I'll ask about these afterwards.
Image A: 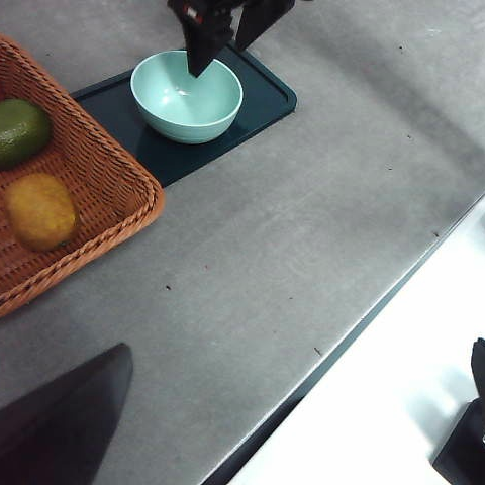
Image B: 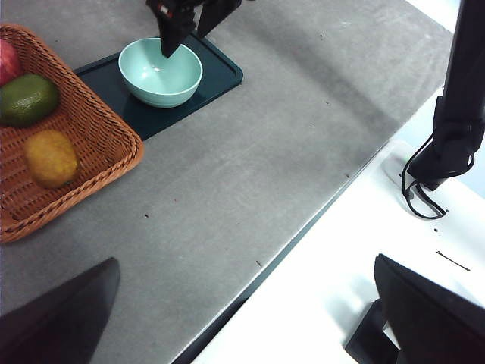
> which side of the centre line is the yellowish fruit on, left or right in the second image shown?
Left
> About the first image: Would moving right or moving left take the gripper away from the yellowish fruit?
Right
